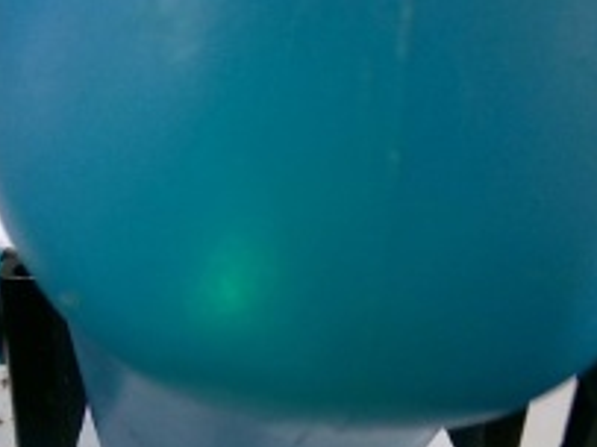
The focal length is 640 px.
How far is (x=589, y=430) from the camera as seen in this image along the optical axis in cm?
7.8

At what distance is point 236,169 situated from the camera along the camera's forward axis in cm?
5.0

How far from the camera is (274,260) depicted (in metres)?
0.052

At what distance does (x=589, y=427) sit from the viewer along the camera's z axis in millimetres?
79

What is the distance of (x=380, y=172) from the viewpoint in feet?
0.167

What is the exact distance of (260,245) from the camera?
0.052 metres

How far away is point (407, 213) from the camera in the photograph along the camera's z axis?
0.171 feet

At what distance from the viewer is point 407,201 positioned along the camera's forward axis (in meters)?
0.052

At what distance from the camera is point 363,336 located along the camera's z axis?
55mm
